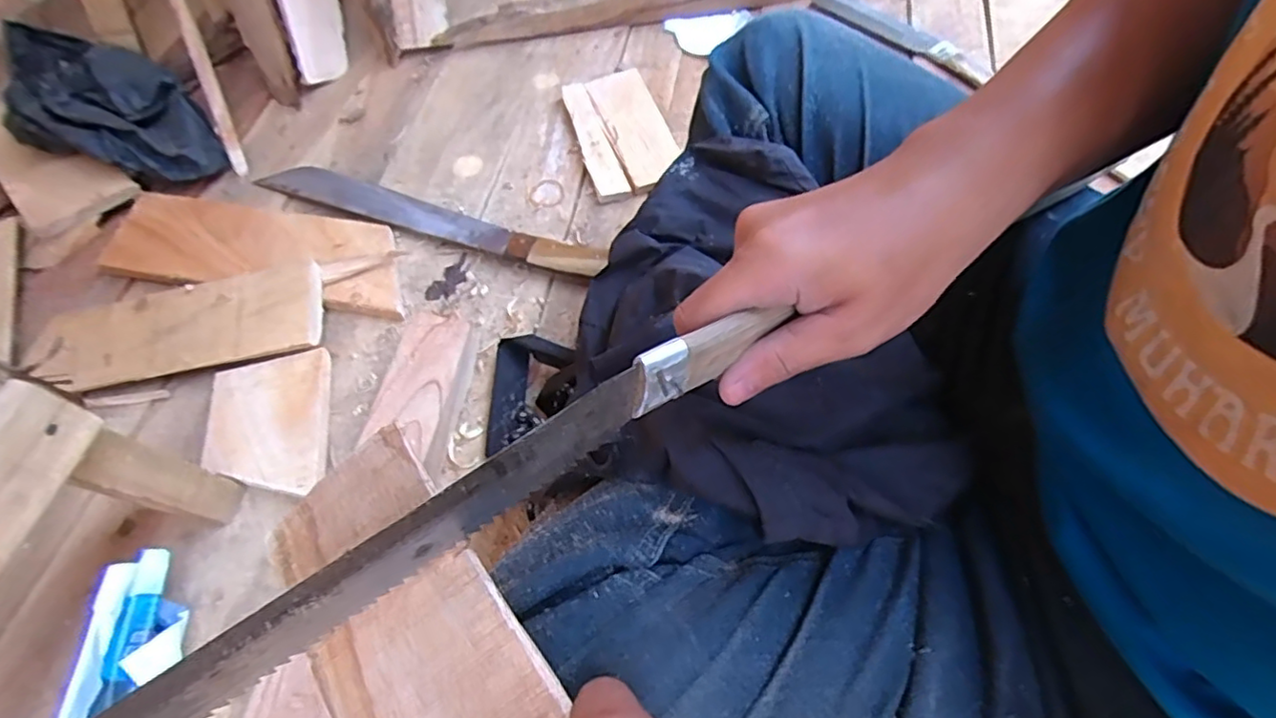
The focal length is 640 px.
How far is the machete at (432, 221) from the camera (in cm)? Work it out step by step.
Edge pixels: (275, 173), (602, 268)
Real size ~ 33.9 cm
Apparent size = sqrt((602 - 275)**2 + (268 - 173)**2) = 341 px
Distance from the camera = focal length * real size / apparent size = 640 * 33.9 / 341 = 63.6 cm
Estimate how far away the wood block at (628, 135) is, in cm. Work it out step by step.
Edge pixels: (602, 77), (644, 189)
Real size ~ 13.1 cm
Apparent size = sqrt((644 - 602)**2 + (189 - 77)**2) = 120 px
Distance from the camera = focal length * real size / apparent size = 640 * 13.1 / 120 = 69.9 cm
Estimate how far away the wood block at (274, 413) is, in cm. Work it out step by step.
Edge pixels: (296, 353), (296, 496)
Real size ~ 11.6 cm
Apparent size = 496 - 353 = 143 px
Distance from the camera = focal length * real size / apparent size = 640 * 11.6 / 143 = 51.9 cm
